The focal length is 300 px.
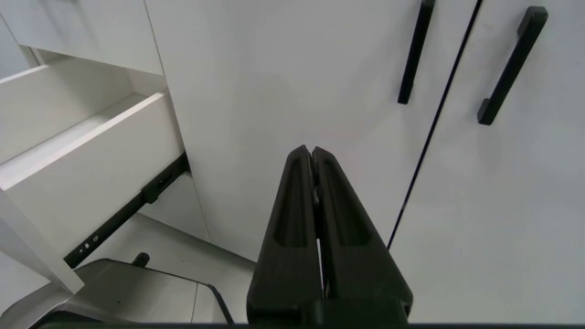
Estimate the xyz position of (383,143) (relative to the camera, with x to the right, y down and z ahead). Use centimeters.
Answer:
(11.7, -2.9, 36.4)

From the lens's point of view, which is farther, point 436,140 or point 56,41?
point 56,41

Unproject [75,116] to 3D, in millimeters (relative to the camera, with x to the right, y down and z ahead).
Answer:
(-491, -116, 670)

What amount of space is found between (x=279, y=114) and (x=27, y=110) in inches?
21.46

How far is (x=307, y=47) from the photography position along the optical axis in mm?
333

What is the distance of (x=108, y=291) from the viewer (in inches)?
20.61

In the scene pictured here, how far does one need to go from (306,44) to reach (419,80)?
12.8 cm

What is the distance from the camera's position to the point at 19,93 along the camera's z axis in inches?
22.41

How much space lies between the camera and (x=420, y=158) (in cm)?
35.8

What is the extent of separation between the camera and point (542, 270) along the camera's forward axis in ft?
1.232

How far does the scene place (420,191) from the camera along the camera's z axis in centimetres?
38.4

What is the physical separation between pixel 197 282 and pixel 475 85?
52.8 cm

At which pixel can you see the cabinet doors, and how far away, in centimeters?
(302, 82), 36.3 centimeters

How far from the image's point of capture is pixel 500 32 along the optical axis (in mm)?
252

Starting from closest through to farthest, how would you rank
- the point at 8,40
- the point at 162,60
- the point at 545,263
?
the point at 545,263
the point at 162,60
the point at 8,40

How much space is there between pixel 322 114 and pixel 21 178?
370mm

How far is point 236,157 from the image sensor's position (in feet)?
1.639

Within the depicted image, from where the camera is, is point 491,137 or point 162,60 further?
point 162,60
